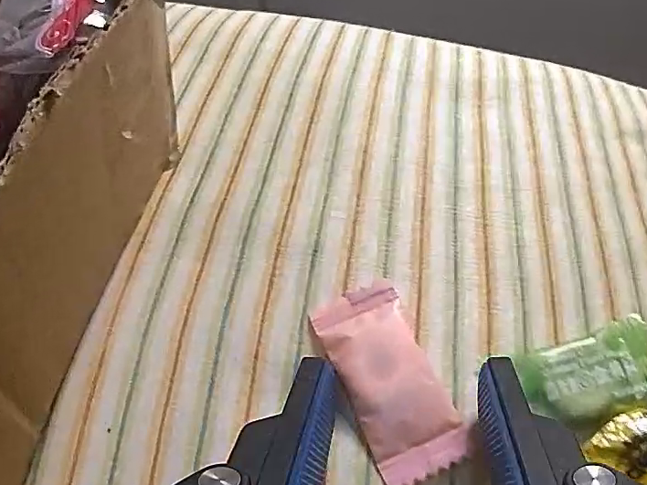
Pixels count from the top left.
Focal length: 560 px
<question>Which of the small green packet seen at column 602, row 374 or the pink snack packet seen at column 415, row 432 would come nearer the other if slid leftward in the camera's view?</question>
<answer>the small green packet</answer>
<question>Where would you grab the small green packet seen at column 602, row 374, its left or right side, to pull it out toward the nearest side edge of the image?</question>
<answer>right</answer>
